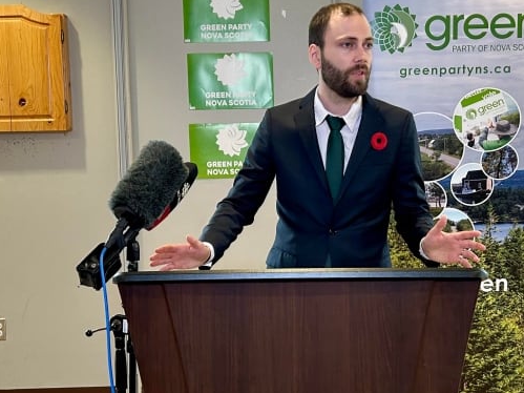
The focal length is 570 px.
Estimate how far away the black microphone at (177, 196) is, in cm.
130.3
